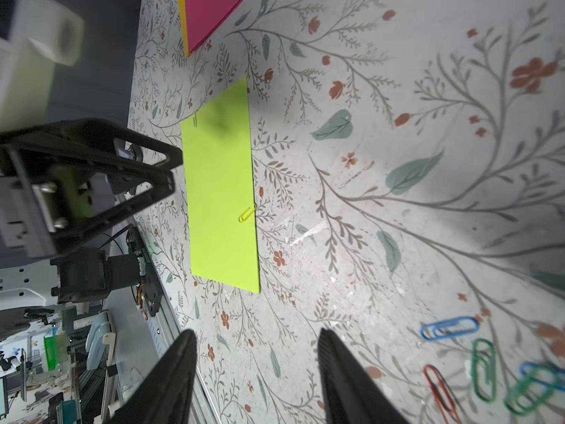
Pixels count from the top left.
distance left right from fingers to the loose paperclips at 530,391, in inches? right: 4.7 inches
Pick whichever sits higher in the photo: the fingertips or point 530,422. the fingertips
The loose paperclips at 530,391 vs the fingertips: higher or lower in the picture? lower
